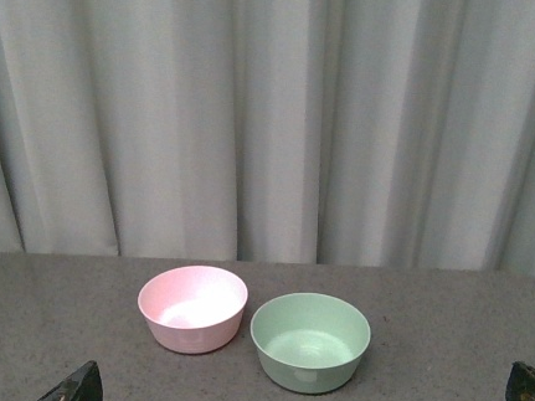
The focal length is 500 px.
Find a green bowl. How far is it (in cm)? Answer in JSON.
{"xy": [312, 338], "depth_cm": 54.3}
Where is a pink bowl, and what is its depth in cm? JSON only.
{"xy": [191, 307], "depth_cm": 59.9}
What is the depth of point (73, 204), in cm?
68.0
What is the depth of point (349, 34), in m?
0.586
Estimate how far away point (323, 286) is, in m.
0.650
